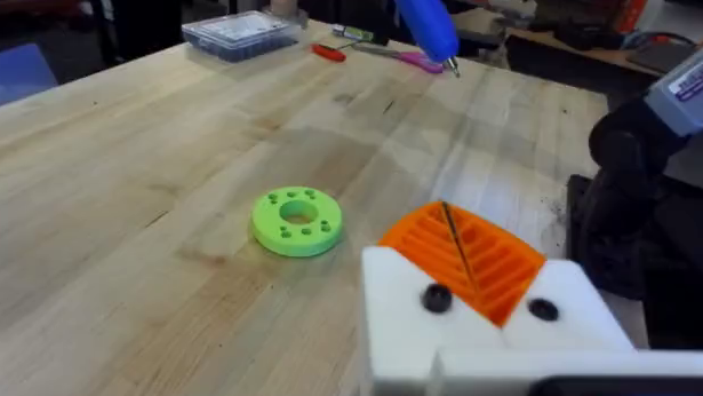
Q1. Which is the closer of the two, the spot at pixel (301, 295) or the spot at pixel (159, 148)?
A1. the spot at pixel (301, 295)

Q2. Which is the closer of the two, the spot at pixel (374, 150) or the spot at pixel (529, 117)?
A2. the spot at pixel (374, 150)

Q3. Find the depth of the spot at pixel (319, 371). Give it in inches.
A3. ~11.9 inches

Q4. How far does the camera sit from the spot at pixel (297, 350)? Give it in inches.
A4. ~12.3 inches

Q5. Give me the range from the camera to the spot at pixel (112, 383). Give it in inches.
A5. ~10.8 inches

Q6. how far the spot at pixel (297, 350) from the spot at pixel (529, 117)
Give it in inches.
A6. ~23.2 inches

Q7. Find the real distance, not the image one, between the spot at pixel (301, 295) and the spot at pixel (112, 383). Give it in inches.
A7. ~5.8 inches

